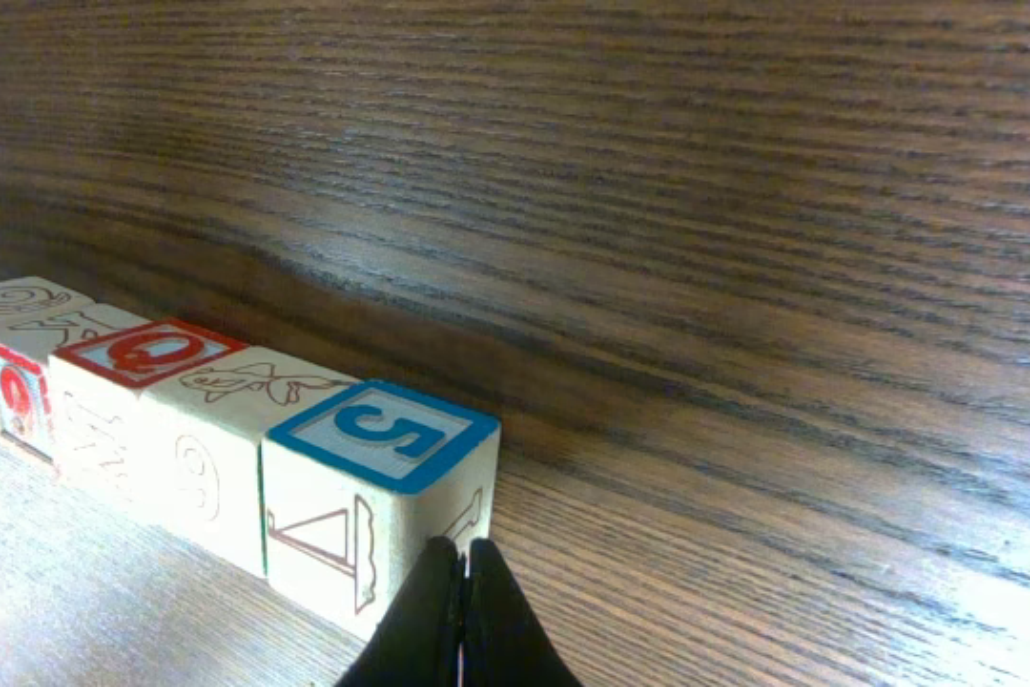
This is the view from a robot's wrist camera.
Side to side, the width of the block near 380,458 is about 3.9 cm.
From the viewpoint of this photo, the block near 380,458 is 9.6 cm away.
